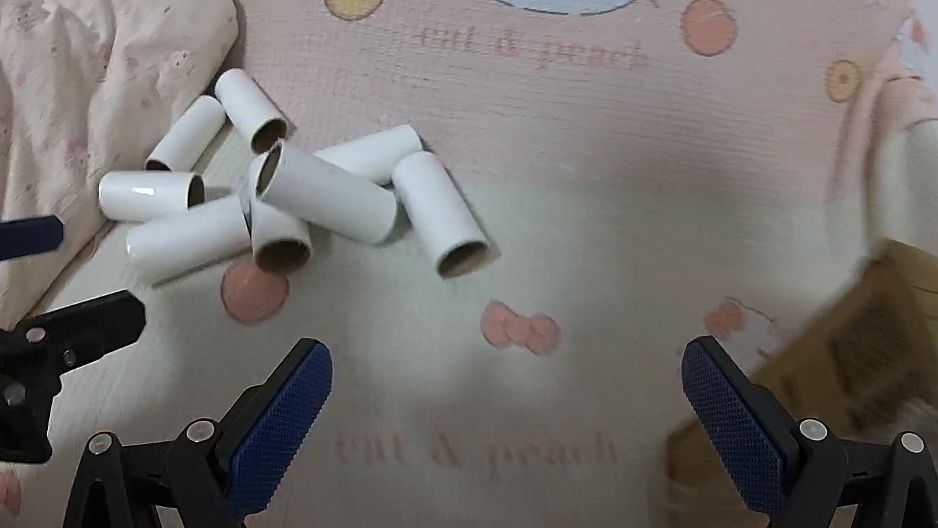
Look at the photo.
**Does the white cardboard tube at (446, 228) have a width above 70 millimetres?**
Nope

**With the white cardboard tube as reference, answer right or left: where is the roll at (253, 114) in the image?**
left

**Which vertical direction in the frame gets the roll over to the white cardboard tube?**
down

